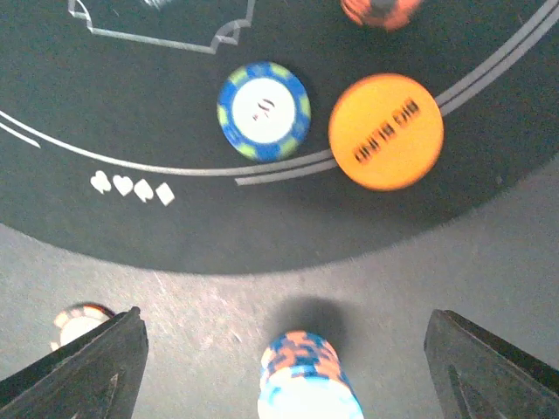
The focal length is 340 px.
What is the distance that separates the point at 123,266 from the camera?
6.82 inches

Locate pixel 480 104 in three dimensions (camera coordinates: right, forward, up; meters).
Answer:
(0.091, 0.150, 0.047)

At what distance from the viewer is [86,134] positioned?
0.163m

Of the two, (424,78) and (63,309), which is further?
(63,309)

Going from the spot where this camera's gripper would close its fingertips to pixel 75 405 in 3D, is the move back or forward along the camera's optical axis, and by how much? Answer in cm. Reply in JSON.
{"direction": "back", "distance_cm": 3.1}

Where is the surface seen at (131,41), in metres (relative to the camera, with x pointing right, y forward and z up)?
(-0.066, 0.155, 0.078)

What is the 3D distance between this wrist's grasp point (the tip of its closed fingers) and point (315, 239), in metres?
0.072

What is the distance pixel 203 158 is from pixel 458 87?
0.119 m

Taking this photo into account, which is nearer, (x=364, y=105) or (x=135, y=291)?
(x=364, y=105)

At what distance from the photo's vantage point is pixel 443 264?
0.163m

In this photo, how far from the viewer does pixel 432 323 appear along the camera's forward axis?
0.091 meters

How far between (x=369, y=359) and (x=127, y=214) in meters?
0.141

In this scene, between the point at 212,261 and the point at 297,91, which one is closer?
the point at 297,91

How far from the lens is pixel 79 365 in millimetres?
66

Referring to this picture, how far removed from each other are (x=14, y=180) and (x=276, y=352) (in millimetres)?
155

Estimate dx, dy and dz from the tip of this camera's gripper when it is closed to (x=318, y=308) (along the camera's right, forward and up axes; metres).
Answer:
(0.018, 0.075, -0.015)

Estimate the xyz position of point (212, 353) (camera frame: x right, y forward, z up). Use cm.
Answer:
(-3.3, 17.7, -7.4)

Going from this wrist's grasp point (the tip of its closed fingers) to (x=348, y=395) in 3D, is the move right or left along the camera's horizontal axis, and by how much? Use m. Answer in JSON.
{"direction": "right", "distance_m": 0.027}

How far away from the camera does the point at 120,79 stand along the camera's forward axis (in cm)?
15.8

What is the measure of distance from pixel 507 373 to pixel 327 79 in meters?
0.128

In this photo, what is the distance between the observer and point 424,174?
15.6 centimetres

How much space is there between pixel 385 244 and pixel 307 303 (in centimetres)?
4.8

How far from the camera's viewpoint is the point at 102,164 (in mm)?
164

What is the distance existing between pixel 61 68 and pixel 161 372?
160 millimetres

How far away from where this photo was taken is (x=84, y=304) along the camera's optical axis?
178 millimetres
